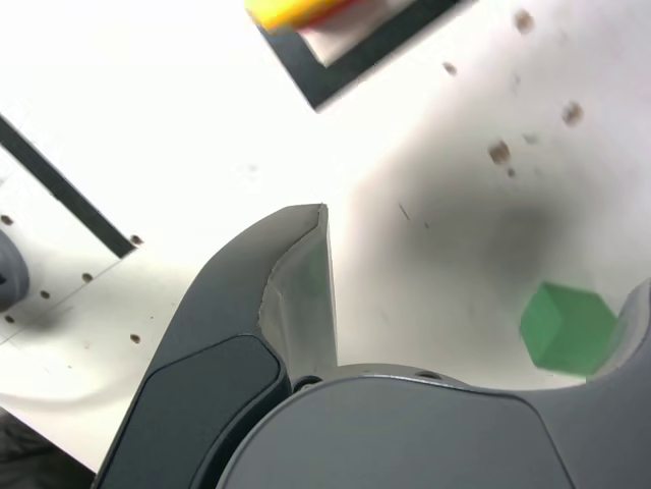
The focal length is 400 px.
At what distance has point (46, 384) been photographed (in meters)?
0.396

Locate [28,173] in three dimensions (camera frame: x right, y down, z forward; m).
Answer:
(-0.205, -0.050, 0.274)

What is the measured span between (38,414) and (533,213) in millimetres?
516

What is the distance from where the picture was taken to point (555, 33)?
19.4 cm

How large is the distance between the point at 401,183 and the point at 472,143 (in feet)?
0.151

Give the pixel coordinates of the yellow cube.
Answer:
[290,11]

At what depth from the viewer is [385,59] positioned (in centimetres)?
20.9

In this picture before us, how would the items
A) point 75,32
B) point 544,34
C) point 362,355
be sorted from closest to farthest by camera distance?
point 544,34, point 75,32, point 362,355

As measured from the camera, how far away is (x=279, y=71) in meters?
0.220

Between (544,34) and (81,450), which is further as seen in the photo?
(81,450)

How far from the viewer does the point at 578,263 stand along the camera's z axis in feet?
0.830

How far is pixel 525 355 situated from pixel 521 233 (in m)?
0.105

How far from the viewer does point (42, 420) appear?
0.432 m

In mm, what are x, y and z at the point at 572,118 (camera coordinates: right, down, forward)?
(134, -68, 212)

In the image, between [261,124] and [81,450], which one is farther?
[81,450]

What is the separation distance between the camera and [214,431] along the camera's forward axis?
0.060m

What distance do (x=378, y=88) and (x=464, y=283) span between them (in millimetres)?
142

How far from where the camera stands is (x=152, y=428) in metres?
0.062
